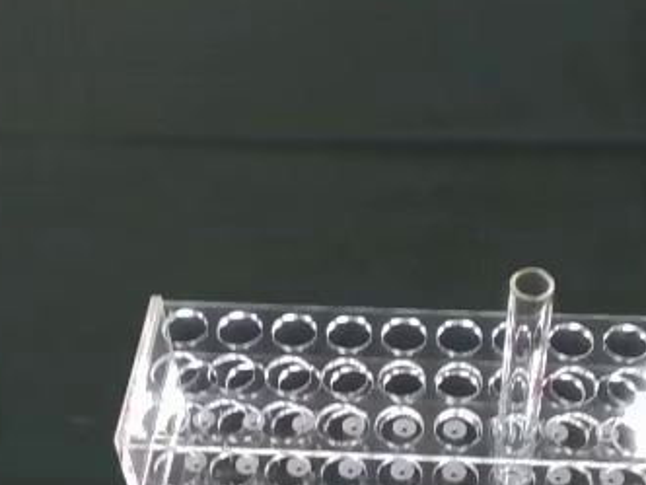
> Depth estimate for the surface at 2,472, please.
approximately 55.0 centimeters
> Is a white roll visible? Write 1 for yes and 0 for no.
0
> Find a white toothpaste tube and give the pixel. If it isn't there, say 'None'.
None
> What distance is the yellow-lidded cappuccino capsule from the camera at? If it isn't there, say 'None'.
None
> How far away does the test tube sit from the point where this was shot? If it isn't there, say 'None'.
approximately 45.3 centimeters
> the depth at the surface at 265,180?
approximately 69.4 centimeters
